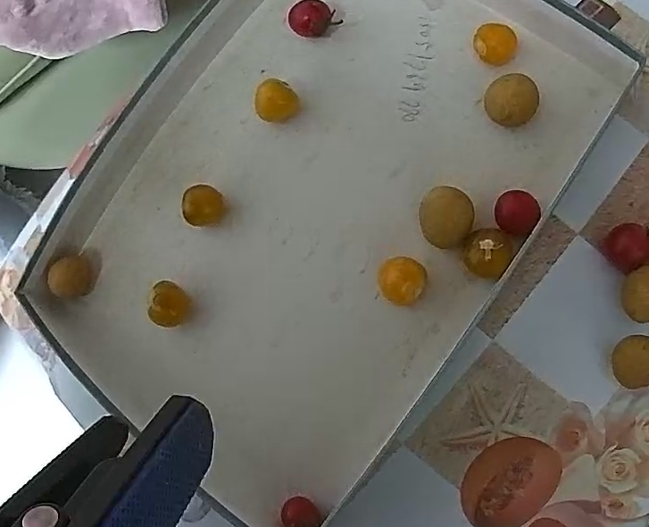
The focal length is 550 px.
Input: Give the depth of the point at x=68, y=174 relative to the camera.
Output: 0.329 m
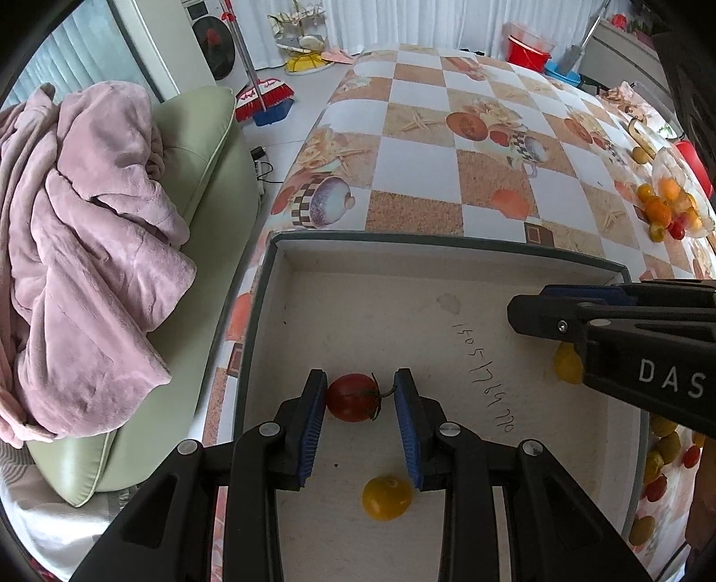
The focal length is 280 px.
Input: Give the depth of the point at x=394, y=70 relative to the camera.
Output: 0.253 m
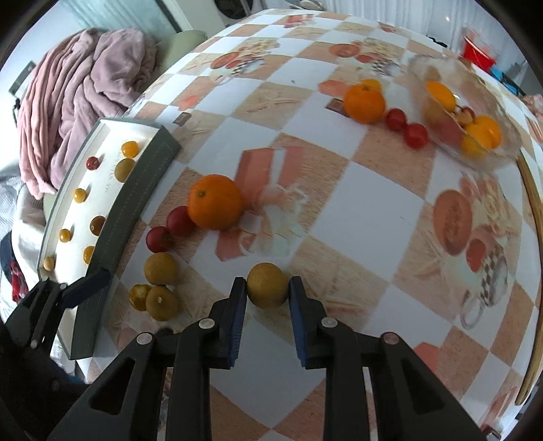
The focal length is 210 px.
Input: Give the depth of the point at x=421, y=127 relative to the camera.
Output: 0.114 m
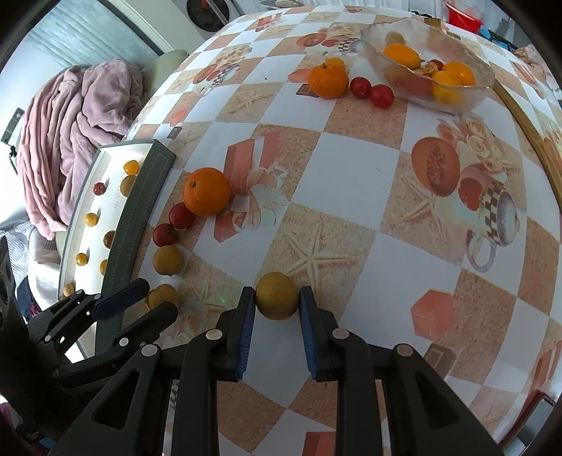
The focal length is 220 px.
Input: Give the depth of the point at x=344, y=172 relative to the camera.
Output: 0.142 m
